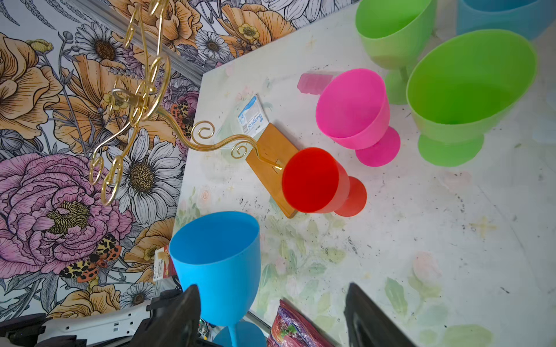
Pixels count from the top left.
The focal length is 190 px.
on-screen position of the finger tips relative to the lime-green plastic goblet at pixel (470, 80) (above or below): below
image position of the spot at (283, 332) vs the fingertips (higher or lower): lower
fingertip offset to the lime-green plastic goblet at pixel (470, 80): right: 0.212 m / up: 0.085 m / forward: 0.174 m
